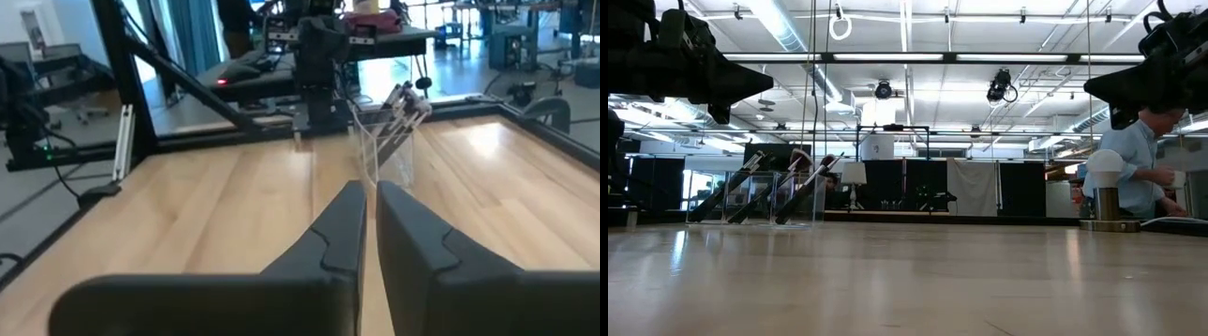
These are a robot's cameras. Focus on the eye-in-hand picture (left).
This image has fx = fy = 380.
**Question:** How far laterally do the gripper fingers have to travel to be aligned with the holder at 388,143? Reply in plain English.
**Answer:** Compared with the fingertips, the holder at 388,143 sits off to the side by 61 millimeters right.

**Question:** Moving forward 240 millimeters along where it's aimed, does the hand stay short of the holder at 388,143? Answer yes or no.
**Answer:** yes

